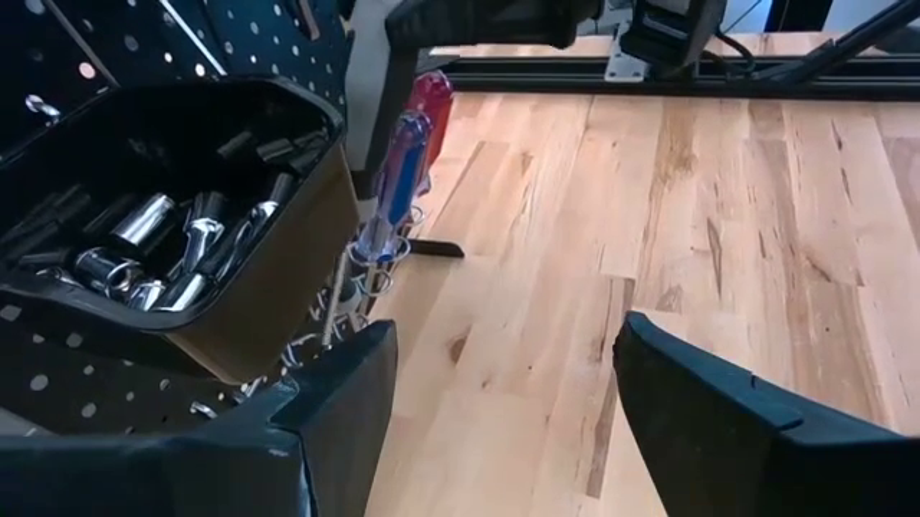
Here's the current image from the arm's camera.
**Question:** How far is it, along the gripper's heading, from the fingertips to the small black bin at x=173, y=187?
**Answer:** Approximately 10.6 cm.

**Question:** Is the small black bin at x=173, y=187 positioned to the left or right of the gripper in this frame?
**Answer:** Confirmed: left.

